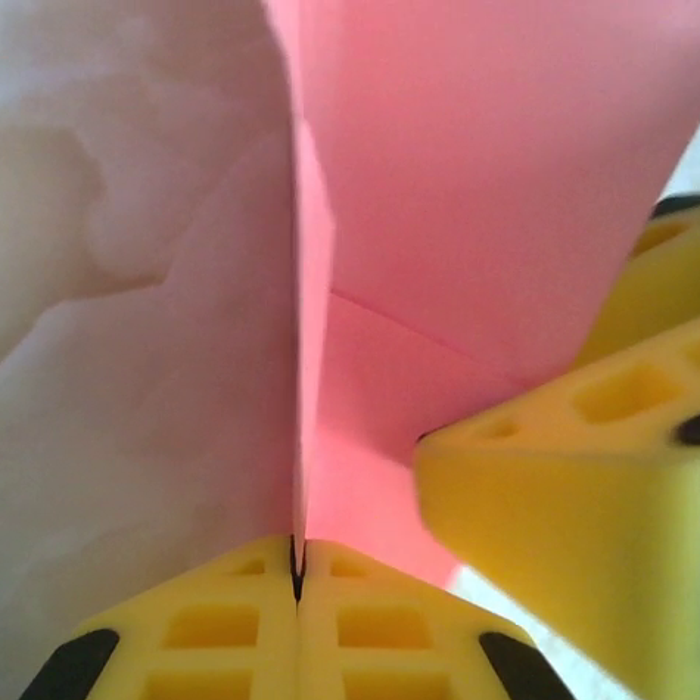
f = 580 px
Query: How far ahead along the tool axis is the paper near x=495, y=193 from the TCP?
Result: 1.2 in.
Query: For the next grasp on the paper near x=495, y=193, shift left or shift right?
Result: Right.
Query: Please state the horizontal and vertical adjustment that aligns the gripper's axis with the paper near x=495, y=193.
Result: 1.3 in to the right and 2.1 in up.
